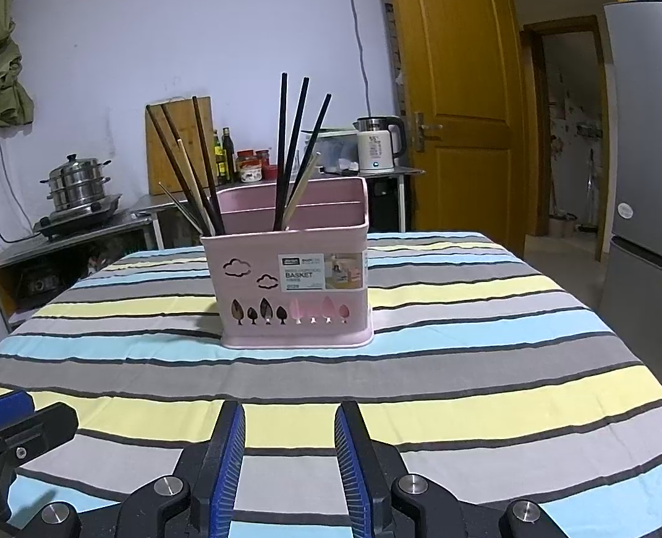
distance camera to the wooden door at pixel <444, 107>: 1.65m
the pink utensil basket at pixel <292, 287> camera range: 0.33m
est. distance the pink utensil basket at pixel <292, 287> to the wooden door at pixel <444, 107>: 1.65m
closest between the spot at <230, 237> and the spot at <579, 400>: The spot at <579, 400>
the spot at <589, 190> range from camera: 3.25m
